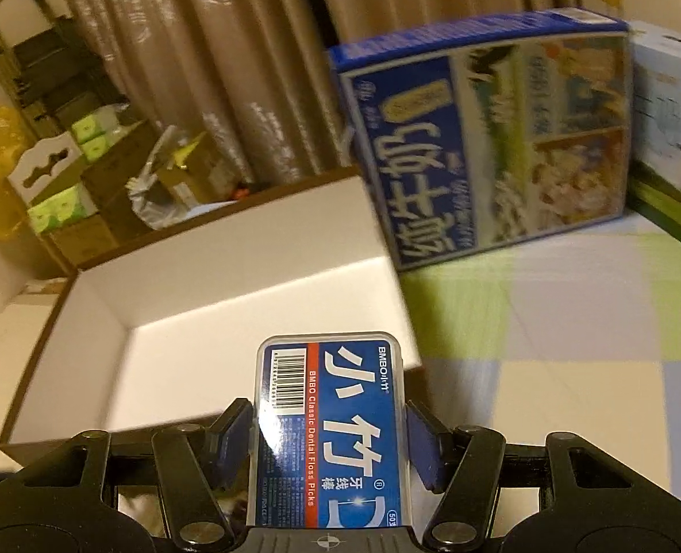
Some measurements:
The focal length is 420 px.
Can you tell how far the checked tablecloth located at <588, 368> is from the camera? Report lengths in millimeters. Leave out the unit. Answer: 304
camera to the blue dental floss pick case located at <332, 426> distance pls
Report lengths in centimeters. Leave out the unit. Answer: 12.3
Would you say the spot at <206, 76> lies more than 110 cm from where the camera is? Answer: yes
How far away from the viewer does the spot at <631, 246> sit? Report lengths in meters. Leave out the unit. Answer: 0.385
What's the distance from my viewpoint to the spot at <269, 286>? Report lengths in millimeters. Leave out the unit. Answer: 484
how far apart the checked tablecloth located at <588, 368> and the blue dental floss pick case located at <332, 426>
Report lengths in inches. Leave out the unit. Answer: 10.8
